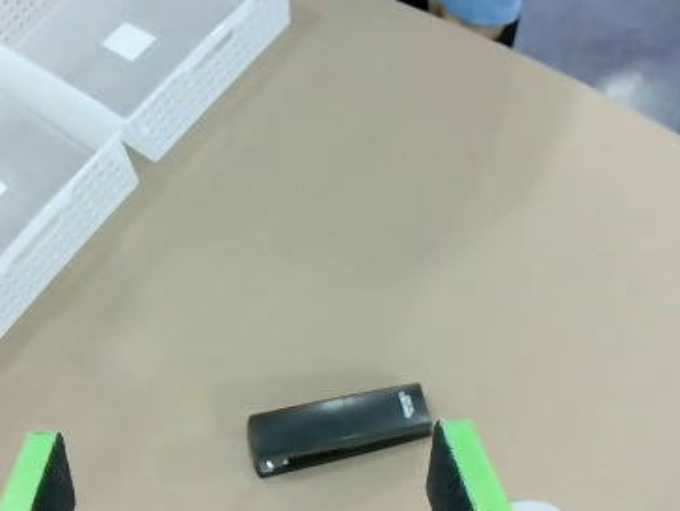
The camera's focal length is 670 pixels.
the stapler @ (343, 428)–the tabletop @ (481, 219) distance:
196 millimeters
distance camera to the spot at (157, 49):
620 millimeters
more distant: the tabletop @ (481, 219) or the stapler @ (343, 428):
the tabletop
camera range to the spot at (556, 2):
1836 millimeters
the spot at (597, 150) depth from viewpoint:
522 millimeters
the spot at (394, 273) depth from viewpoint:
494 millimeters
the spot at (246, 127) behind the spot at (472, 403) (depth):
119 millimeters
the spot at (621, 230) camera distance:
490 millimeters
